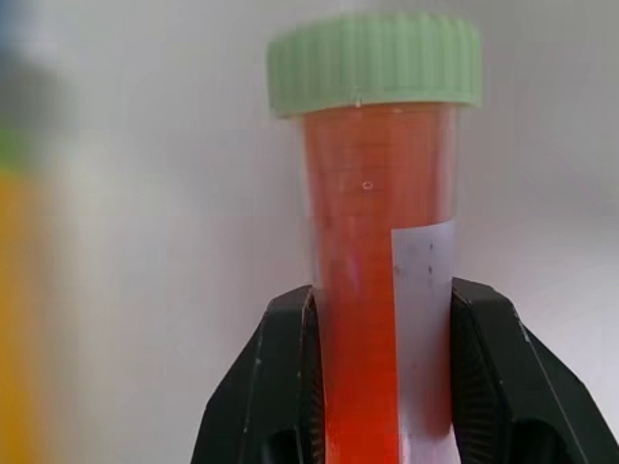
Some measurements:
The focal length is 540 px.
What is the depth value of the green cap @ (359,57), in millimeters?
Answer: 72 mm
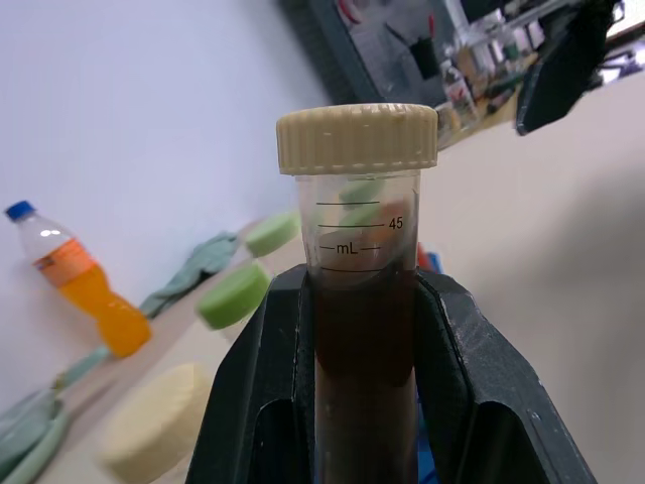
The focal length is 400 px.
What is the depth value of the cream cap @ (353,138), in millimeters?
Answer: 70 mm
